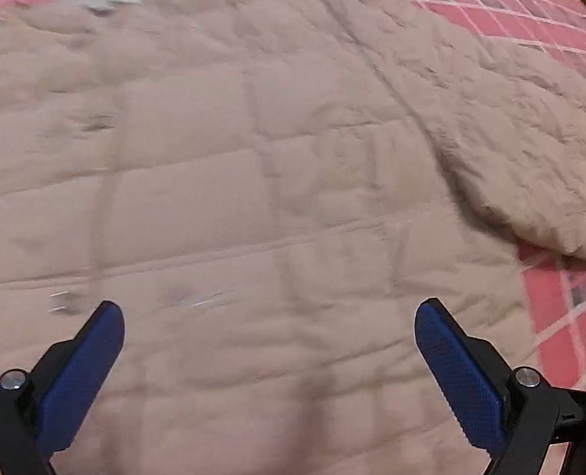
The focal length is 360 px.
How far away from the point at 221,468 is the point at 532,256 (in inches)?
8.90

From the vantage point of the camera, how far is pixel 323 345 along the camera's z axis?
0.161m

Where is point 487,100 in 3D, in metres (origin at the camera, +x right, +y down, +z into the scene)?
(0.141, -0.093, 0.217)

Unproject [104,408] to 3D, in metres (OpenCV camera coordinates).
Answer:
(-0.085, 0.082, 0.137)

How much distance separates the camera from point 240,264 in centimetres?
16.8

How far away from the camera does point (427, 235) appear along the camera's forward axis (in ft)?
0.604

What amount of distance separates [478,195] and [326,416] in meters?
0.141

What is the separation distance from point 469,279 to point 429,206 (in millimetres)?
47

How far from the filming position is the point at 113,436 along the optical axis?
13.3cm

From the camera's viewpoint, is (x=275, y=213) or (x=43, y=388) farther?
(x=275, y=213)

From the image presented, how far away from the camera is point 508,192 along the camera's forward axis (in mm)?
189

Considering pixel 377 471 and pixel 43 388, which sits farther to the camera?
pixel 377 471

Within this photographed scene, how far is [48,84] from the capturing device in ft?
0.599

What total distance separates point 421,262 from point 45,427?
0.567 ft

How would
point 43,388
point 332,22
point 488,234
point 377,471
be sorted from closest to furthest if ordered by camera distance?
1. point 43,388
2. point 377,471
3. point 488,234
4. point 332,22

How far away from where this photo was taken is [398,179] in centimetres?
19.2

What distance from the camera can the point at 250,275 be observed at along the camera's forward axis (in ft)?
0.547

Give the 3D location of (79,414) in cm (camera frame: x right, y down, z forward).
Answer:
(-5.4, 4.8, 7.4)

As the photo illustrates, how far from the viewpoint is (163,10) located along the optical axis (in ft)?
0.716

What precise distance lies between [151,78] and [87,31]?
8.3 centimetres

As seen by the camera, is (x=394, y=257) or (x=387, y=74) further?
(x=387, y=74)

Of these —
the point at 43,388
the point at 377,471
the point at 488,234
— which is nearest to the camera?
the point at 43,388

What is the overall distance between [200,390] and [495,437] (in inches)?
4.84
